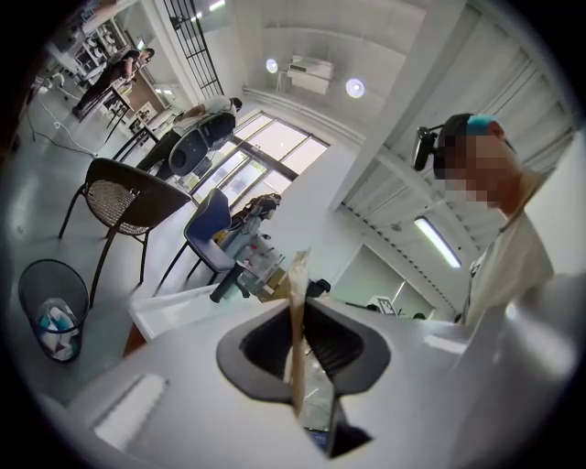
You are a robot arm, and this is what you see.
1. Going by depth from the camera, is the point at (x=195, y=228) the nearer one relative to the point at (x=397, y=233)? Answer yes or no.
Yes.
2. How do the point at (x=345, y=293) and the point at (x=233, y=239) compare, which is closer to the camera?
The point at (x=233, y=239).
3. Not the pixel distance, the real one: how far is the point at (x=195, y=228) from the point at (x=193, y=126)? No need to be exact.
Around 0.8 m.
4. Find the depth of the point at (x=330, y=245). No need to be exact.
Around 3.2 m.
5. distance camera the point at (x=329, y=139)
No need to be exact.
Around 3.9 m.
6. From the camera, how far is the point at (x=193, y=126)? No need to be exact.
Around 0.8 m.
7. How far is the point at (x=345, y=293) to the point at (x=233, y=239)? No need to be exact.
Around 2.7 m.
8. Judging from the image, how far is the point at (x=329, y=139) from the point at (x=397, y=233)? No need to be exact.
Around 3.4 m.
